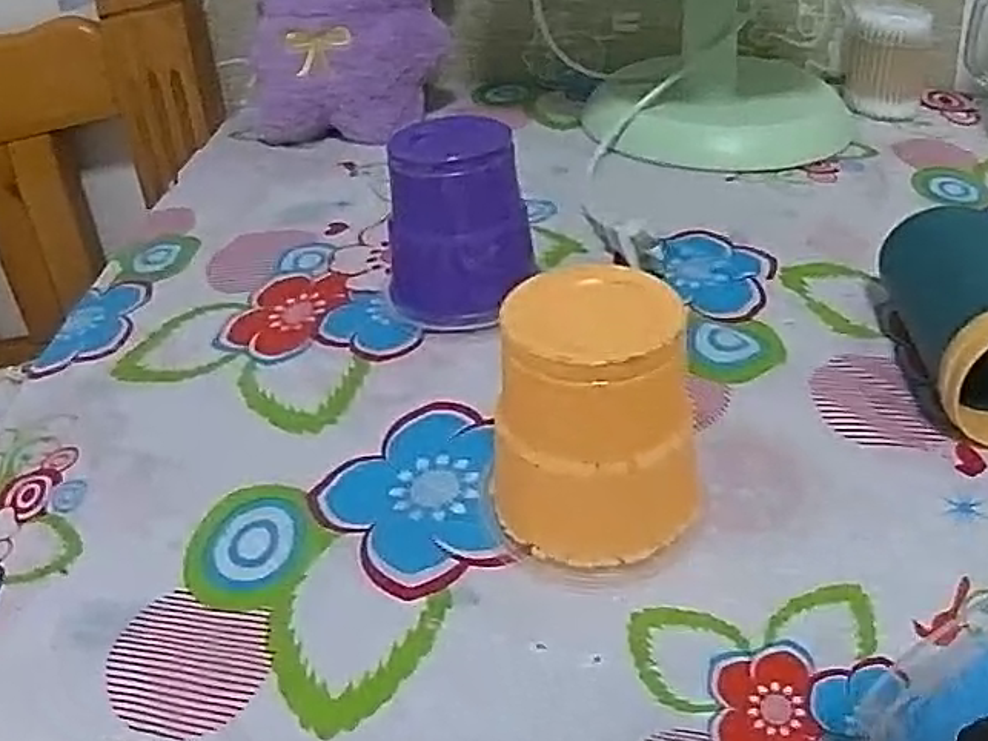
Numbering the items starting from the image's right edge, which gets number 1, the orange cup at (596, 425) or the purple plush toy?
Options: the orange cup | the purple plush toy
the orange cup
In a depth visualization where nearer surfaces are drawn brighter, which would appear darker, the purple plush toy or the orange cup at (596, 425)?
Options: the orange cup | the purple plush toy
the purple plush toy
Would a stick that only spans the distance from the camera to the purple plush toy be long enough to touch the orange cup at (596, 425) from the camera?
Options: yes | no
yes
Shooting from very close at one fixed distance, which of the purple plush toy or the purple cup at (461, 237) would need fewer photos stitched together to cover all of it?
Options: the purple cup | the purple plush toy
the purple cup
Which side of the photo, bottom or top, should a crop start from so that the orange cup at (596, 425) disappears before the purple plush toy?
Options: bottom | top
bottom
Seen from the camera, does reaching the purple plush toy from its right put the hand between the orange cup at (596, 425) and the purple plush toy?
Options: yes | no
yes
